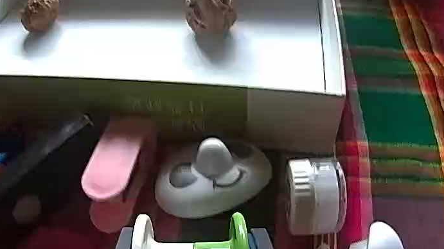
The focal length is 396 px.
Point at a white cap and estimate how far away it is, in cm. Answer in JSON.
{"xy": [312, 195], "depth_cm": 12.4}
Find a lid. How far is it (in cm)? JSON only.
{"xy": [193, 102], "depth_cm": 15.5}
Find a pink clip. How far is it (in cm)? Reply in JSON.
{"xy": [116, 166], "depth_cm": 14.3}
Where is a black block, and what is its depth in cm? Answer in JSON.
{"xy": [29, 189], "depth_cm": 14.5}
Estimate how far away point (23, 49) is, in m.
0.24
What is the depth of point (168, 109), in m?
0.16
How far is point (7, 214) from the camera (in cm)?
14.0
